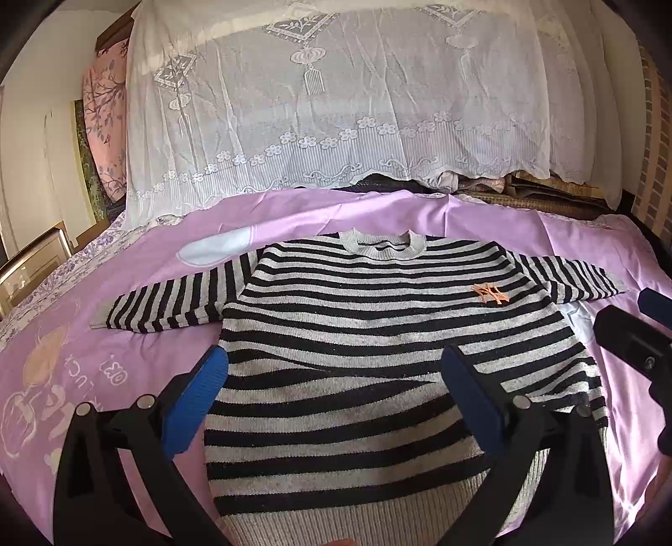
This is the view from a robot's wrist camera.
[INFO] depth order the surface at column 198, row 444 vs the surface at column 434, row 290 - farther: The surface at column 434, row 290
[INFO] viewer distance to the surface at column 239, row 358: 21.8 centimetres
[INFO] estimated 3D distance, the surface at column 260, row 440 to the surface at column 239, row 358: 8.2 centimetres
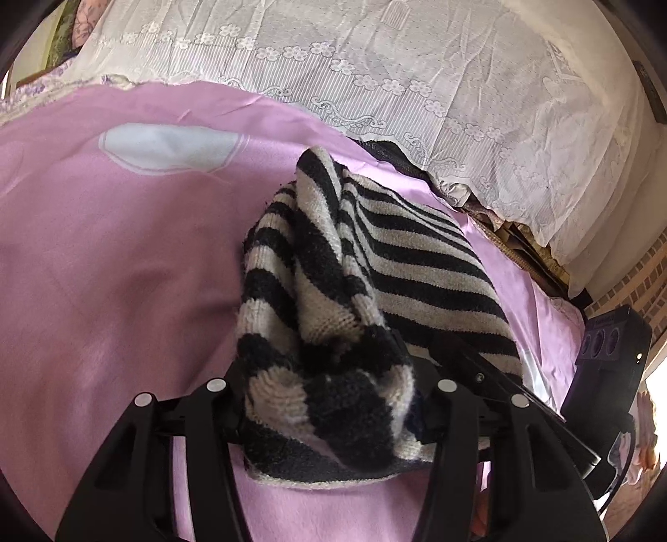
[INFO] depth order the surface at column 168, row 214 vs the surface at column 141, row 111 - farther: The surface at column 141, row 111
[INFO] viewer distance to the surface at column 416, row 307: 14.6 centimetres
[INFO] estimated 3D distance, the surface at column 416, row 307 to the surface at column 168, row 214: 17.6 centimetres
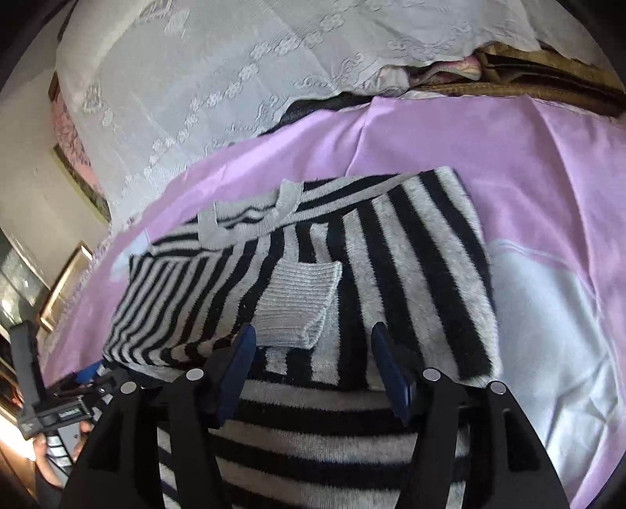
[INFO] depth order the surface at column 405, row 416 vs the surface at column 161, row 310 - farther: The surface at column 161, row 310
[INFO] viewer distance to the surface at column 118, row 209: 70.7 centimetres
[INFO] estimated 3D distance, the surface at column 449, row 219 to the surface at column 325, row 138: 24.2 centimetres
